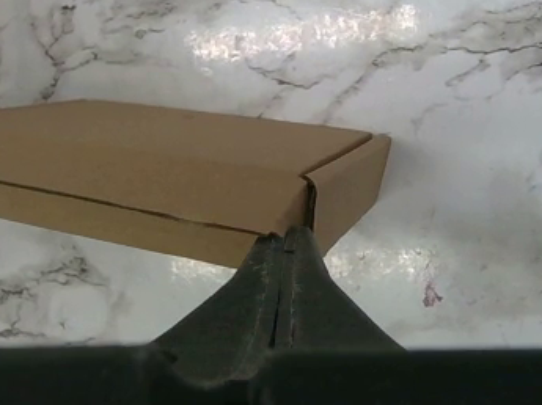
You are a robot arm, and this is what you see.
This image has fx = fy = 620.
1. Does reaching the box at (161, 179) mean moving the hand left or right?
Left, judging by the image.
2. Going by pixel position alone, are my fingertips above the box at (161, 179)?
No.
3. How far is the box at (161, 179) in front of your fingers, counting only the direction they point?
The box at (161, 179) is 21 mm ahead.
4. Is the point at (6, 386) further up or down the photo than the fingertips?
The point at (6, 386) is further down in the photo.
